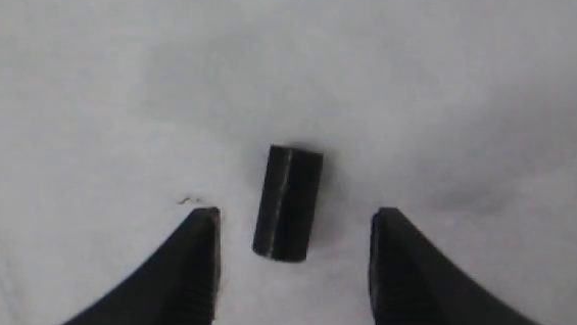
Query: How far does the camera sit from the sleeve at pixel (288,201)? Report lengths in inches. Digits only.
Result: 6.2
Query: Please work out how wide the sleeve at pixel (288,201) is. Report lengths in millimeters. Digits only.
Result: 18
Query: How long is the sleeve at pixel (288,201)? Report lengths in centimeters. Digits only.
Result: 3.6
